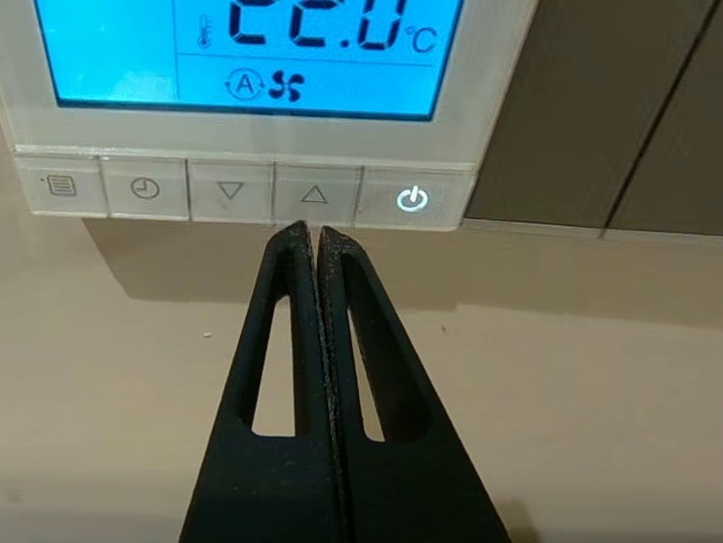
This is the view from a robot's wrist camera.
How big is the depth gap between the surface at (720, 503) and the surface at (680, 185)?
15.1 cm.
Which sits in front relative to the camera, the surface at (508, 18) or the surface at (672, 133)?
The surface at (508, 18).
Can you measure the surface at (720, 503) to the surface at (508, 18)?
25.4 cm.
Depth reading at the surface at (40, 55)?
9.6 cm.
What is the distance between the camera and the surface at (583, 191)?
13.0 cm.
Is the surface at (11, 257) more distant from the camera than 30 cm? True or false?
False.
